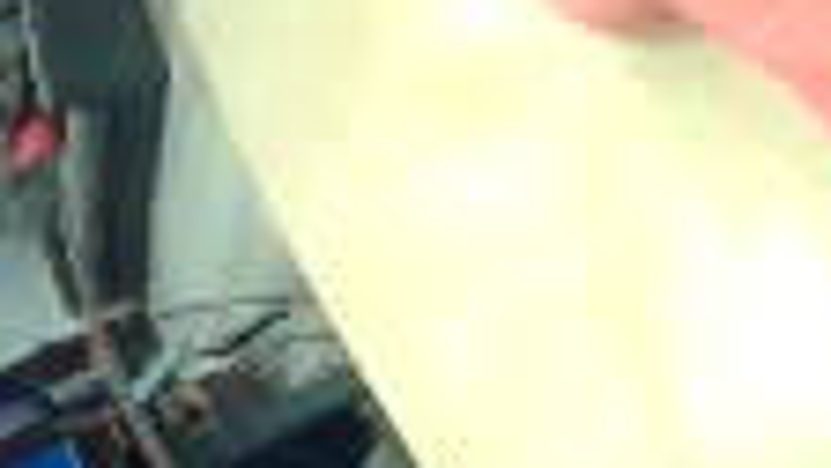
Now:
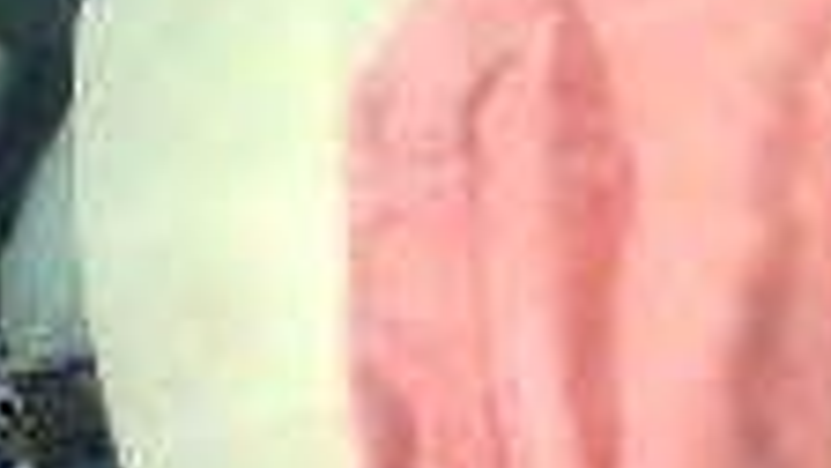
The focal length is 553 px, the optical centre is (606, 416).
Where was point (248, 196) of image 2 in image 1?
out of view
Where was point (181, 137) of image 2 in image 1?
out of view
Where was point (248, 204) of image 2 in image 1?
out of view
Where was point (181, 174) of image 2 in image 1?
out of view
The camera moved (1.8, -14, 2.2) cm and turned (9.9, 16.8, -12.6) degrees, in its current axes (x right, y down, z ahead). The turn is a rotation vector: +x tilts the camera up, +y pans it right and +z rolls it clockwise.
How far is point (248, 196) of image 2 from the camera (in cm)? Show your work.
Same point in image 1: out of view, so can't triangulate
Depth by eye ≈ 19.7 cm
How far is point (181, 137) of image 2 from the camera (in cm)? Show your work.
Same point in image 1: out of view, so can't triangulate
Depth by eye ≈ 21.2 cm
